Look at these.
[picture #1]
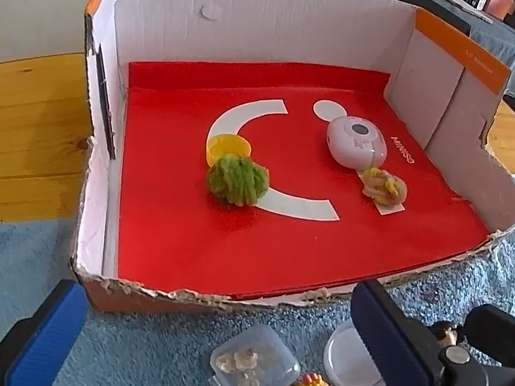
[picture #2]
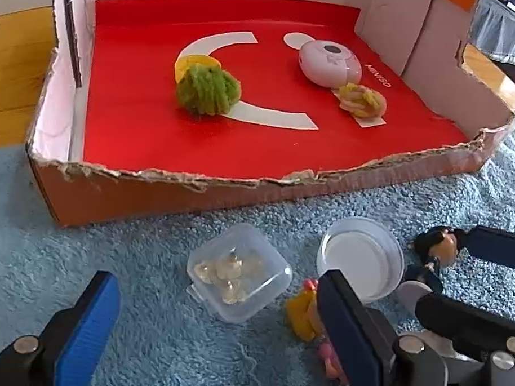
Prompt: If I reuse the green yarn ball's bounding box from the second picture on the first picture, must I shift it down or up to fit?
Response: down

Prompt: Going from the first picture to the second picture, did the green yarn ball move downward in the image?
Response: no

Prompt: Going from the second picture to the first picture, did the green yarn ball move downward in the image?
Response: yes

